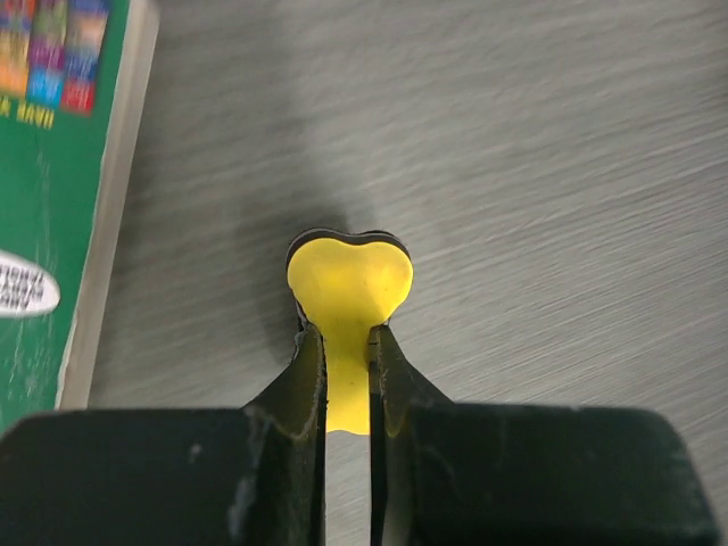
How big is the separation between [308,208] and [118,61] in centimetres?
7.3

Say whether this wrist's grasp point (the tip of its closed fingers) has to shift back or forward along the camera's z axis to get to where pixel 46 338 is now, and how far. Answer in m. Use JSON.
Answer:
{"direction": "back", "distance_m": 0.027}

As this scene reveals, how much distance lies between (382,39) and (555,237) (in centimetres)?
11.1

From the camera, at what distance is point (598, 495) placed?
0.030 meters

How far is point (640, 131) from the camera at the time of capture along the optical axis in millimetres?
196

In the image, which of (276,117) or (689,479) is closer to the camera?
(689,479)

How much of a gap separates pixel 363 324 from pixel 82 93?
0.314 ft

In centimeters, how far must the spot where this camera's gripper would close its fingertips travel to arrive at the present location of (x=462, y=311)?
6.4

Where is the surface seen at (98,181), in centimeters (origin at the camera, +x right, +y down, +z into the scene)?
(-6.9, -2.4, 11.4)

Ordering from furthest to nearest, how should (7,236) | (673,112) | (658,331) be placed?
(658,331), (673,112), (7,236)

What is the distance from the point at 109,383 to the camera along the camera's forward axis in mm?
159

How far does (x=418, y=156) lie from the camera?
0.557 feet

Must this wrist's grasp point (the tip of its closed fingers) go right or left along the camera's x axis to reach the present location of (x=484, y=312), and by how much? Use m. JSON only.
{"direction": "right", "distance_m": 0.056}

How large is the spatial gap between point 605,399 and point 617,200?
4.18 inches

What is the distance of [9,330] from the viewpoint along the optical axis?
0.393 feet

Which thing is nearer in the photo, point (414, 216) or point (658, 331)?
point (414, 216)

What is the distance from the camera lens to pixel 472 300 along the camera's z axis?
7.65 inches

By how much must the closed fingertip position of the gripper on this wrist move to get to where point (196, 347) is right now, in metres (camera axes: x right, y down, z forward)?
(-0.059, 0.008, 0.015)

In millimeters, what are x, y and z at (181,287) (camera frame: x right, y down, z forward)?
(-65, 4, 157)

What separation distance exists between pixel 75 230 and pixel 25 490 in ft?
0.348

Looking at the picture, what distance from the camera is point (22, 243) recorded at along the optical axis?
11.5 centimetres

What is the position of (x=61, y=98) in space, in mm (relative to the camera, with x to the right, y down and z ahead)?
(-74, -43, 107)

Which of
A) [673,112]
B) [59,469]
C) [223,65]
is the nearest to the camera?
[59,469]

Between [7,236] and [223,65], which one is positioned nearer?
[7,236]

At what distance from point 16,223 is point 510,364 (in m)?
0.193

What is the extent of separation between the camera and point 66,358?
0.398 feet

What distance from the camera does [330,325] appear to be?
0.138 meters
